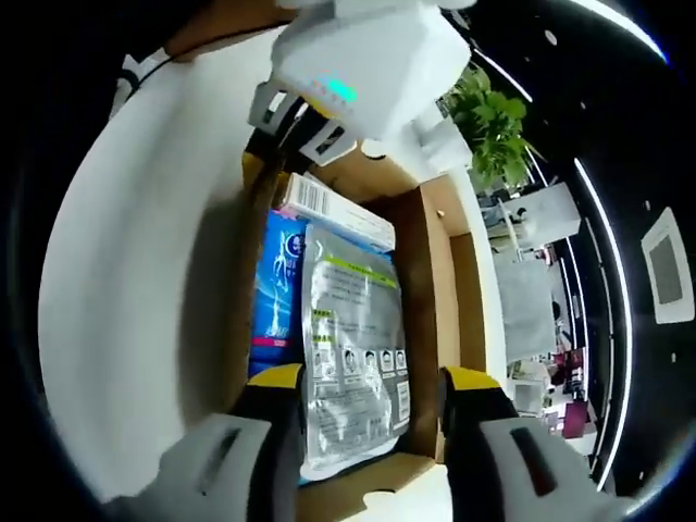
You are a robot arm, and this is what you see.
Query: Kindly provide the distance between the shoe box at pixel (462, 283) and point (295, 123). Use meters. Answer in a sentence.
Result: Between the shoe box at pixel (462, 283) and point (295, 123), the distance is 0.322m.
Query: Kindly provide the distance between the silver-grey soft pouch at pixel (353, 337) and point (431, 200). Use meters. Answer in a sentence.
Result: Between the silver-grey soft pouch at pixel (353, 337) and point (431, 200), the distance is 0.212m.
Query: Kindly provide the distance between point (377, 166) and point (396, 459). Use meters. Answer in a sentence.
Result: Between point (377, 166) and point (396, 459), the distance is 0.288m.
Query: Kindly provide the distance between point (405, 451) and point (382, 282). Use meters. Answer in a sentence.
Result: Between point (405, 451) and point (382, 282), the distance is 0.172m.
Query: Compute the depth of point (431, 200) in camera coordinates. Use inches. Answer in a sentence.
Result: Point (431, 200) has a depth from the camera of 11.3in.
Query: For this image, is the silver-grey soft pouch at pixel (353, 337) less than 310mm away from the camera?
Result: yes
